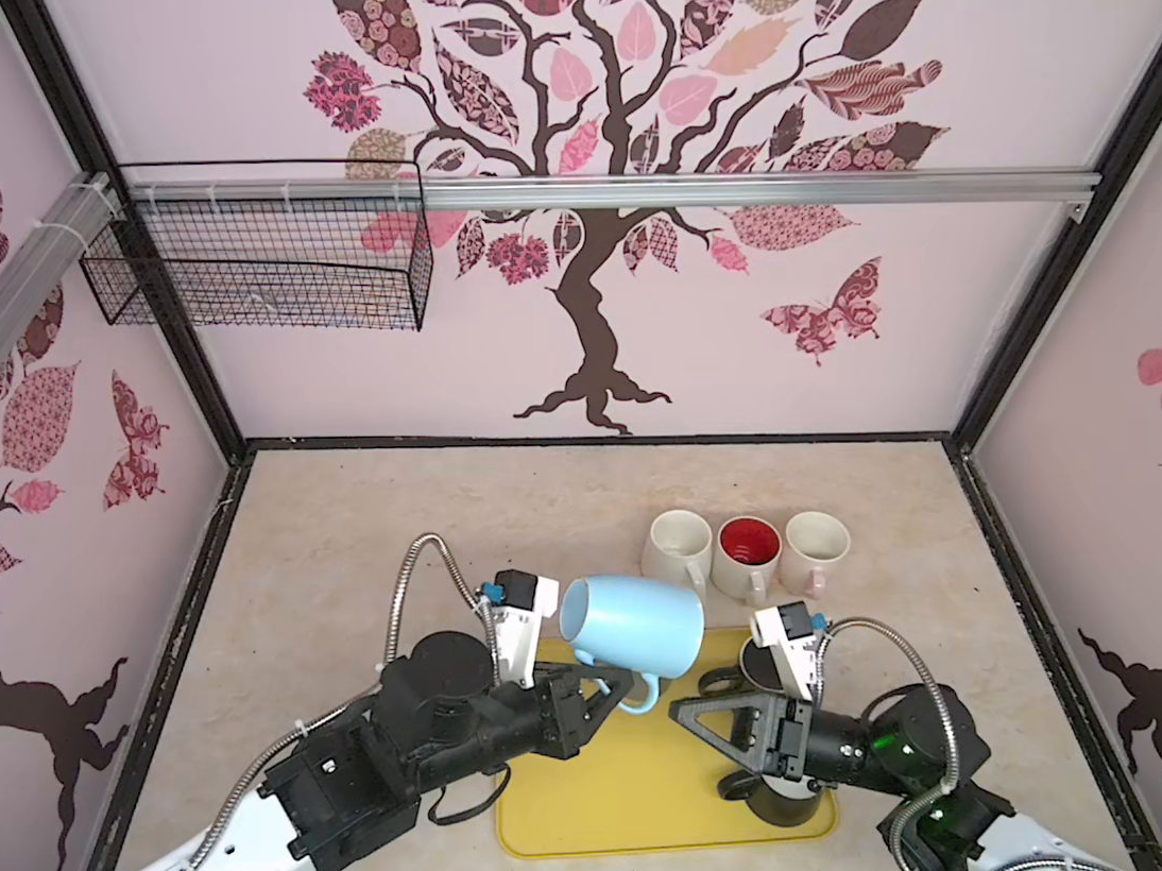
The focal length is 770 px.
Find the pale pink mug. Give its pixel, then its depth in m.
(817, 543), 1.015 m
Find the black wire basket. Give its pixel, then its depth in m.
(204, 237), 0.961 m
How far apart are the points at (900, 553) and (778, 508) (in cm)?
18.2
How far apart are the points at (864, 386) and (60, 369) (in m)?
1.091
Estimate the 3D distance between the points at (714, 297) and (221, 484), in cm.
82.3
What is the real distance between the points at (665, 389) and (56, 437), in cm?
82.0
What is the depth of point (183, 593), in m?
1.111
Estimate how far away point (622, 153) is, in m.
0.933
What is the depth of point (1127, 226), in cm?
94.5
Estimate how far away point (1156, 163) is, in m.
0.892
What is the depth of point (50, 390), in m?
0.842
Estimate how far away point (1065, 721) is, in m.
0.938
